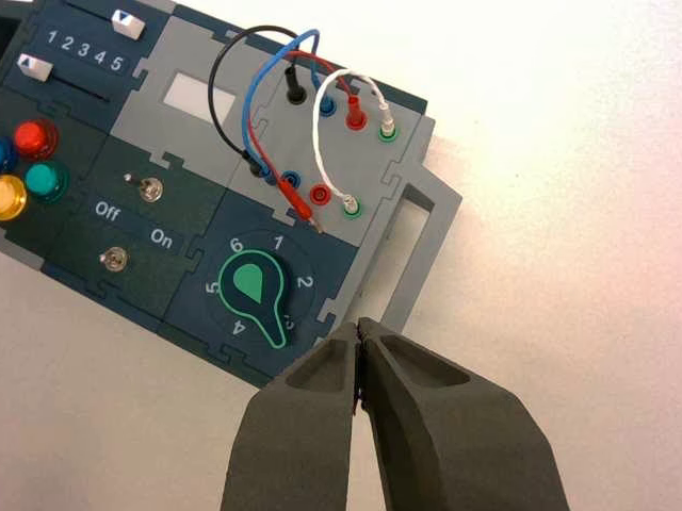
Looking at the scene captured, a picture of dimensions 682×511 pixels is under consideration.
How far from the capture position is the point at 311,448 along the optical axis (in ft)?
0.23

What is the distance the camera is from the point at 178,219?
310 mm

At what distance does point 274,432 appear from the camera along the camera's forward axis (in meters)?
0.07

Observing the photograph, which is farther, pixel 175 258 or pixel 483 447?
pixel 175 258

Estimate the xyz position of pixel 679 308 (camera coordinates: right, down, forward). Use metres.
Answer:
(0.259, 0.041, 0.351)

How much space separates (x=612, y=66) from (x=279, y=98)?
0.27 meters

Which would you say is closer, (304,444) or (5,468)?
(304,444)

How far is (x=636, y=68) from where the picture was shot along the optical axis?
371 millimetres

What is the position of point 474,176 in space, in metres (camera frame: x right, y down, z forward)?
(0.109, -0.065, 0.374)

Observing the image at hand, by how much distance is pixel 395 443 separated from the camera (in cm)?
10.4

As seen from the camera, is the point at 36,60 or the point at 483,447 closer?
the point at 483,447

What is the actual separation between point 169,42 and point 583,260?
0.36 m

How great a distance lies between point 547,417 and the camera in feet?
1.15

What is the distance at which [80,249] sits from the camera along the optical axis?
31.4 cm

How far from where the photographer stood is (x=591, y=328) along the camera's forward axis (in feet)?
1.16

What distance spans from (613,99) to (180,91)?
13.33 inches

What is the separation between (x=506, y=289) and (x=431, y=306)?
6.1 cm
